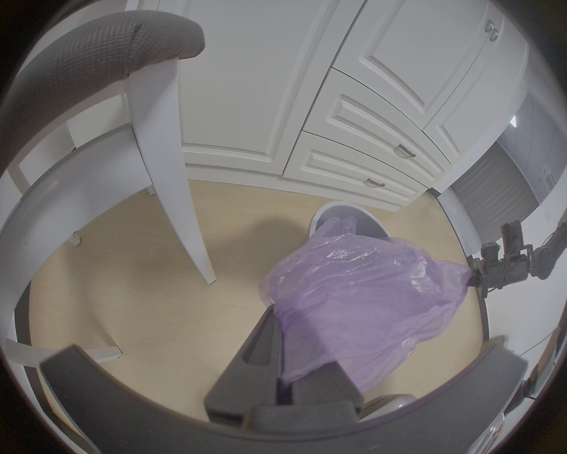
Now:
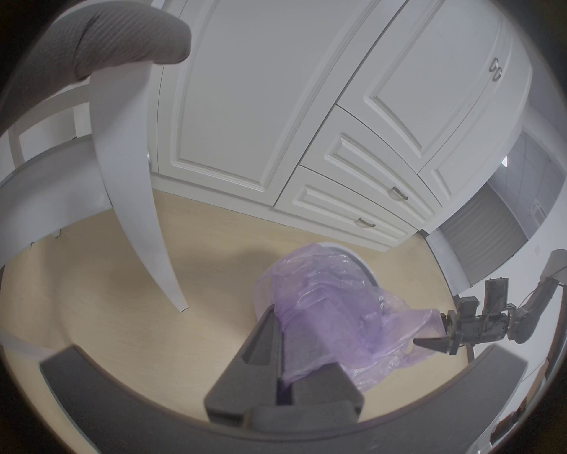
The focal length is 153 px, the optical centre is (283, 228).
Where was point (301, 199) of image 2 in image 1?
[308, 164]
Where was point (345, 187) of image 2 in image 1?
[350, 149]
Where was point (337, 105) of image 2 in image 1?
[332, 67]
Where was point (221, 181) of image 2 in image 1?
[228, 158]
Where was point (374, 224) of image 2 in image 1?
[383, 184]
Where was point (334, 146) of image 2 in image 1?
[335, 108]
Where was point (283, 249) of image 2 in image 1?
[296, 215]
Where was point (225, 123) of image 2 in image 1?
[223, 100]
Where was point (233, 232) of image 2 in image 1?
[247, 205]
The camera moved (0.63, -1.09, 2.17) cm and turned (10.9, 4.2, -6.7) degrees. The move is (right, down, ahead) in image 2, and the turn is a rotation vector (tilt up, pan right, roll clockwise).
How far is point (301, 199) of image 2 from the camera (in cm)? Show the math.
Same point in image 1: (308, 164)
Lens distortion: small
Without the rotation = (308, 164) rotated by (-10.9, -4.2, 6.7) degrees = (301, 199)
Parallax in x = 301 - 301 = 0 px, too small to triangulate
Depth ≈ 51.1 cm
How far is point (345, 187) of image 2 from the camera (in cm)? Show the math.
Same point in image 1: (350, 149)
Lens distortion: too large to triangulate
Depth ≈ 47.5 cm
